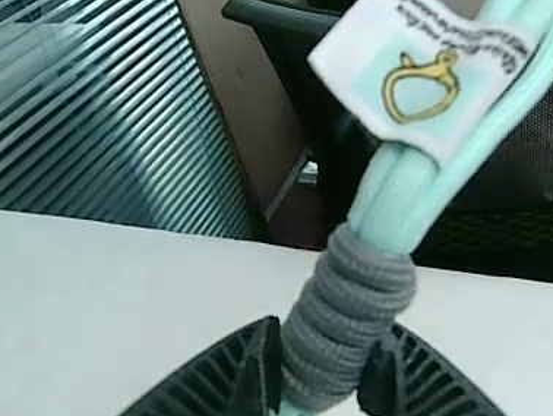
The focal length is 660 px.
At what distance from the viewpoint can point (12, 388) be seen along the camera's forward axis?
532mm

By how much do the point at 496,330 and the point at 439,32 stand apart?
1.453ft

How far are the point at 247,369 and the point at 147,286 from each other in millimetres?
501

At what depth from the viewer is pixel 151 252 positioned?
2.108 ft

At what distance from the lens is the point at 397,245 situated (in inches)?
4.60

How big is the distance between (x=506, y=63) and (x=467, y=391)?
2.23 inches

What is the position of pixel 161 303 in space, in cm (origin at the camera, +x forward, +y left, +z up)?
(58.3, 9.9, -8.3)

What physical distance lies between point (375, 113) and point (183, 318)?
0.47 metres

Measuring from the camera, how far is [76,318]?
0.59m

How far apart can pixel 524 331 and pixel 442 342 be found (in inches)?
2.59

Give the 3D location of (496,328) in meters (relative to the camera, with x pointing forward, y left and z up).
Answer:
(0.514, -0.177, -0.097)

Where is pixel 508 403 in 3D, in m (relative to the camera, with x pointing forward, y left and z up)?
(0.458, -0.167, -0.141)

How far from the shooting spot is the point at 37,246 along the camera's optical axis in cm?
67.7

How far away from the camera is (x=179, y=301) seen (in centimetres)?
58.3

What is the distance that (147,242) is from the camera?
654 mm

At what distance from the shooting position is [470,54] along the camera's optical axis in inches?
4.51

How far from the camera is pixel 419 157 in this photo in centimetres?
11.4

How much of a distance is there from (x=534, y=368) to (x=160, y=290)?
322 mm
